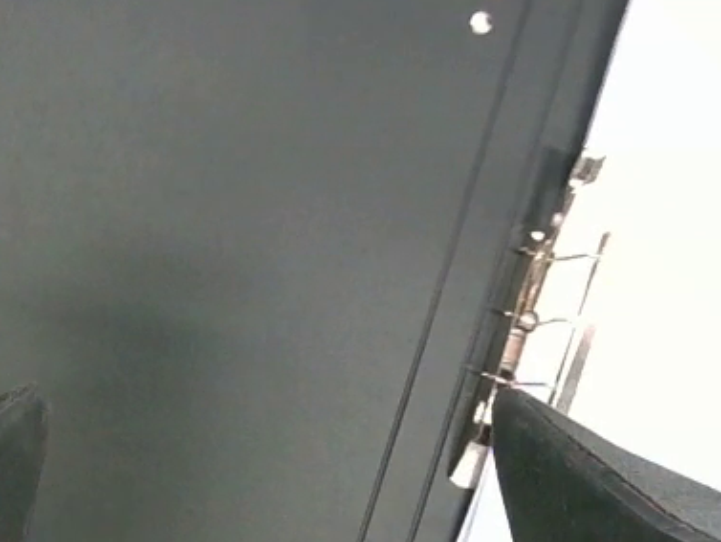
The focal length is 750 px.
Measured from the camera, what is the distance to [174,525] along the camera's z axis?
25.3 centimetres

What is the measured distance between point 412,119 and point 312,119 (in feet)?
0.120

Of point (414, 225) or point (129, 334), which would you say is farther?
point (414, 225)

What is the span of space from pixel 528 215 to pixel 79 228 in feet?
0.532

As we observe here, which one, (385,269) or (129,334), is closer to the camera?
(129,334)

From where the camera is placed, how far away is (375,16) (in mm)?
267

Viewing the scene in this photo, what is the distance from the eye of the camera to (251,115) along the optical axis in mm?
255

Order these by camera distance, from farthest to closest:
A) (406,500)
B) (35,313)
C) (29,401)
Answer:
(406,500)
(35,313)
(29,401)

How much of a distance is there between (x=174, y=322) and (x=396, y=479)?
10.1 centimetres

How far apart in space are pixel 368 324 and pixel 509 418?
13.4 centimetres

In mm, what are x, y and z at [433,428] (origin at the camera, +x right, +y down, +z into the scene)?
(27, 59, 281)

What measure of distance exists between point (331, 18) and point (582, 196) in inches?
4.50

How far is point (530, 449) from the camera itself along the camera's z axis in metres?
0.126

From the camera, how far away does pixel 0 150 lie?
23.1 centimetres

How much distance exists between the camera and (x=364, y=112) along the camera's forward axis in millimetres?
267

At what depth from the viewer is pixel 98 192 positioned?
0.789ft

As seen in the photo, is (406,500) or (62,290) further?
(406,500)

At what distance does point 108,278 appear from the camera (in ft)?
0.795

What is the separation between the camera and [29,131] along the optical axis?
233 millimetres

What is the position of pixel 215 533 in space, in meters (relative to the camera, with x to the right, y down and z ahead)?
(-0.051, 0.092, 0.257)

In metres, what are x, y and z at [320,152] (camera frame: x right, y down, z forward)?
(-0.014, -0.041, 0.263)

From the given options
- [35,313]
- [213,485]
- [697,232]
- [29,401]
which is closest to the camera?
[29,401]

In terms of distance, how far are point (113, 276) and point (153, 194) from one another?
3.0 centimetres
